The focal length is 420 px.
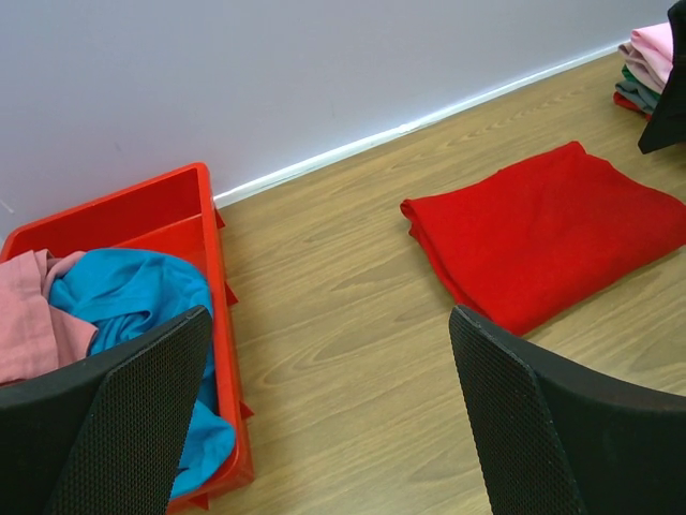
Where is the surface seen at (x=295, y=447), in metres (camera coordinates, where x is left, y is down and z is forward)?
(0.047, 0.171, 0.386)

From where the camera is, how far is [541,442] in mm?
81

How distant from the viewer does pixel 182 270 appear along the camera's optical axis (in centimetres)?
46.2

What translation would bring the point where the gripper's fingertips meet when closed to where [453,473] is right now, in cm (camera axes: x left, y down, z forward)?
(-9.6, 15.6, 19.6)

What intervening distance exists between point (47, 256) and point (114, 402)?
0.481m

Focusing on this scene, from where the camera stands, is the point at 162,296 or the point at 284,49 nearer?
the point at 162,296

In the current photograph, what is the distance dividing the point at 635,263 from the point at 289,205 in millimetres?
427

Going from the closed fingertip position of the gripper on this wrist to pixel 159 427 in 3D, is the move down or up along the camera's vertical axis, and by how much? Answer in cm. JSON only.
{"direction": "down", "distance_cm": 2.4}

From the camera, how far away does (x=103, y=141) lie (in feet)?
1.836

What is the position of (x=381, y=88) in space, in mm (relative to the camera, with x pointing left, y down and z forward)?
(-54, -265, 636)

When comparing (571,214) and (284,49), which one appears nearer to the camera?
(571,214)

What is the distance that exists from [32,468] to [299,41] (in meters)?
0.586

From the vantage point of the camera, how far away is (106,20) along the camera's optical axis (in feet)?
1.552

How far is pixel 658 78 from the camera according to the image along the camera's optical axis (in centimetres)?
51.5

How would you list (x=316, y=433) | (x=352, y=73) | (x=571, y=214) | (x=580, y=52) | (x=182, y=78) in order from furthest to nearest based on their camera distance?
(x=580, y=52)
(x=352, y=73)
(x=182, y=78)
(x=571, y=214)
(x=316, y=433)

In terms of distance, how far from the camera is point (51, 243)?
0.598 meters

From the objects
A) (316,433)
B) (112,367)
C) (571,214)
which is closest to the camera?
(112,367)

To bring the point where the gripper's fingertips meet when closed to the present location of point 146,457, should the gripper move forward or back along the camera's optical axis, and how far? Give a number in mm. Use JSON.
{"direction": "back", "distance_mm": 47}

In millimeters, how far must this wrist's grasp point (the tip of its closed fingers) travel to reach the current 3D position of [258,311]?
364

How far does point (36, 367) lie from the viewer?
0.344 meters

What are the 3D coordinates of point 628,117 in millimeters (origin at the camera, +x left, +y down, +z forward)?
(-396, -203, 581)

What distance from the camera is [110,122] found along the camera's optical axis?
54.7 cm

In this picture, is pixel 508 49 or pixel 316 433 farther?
pixel 508 49

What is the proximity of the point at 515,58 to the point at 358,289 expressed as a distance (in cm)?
48.3

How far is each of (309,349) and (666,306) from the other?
1.161 feet

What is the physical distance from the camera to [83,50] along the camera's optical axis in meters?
0.485

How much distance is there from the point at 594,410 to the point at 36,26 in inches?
24.19
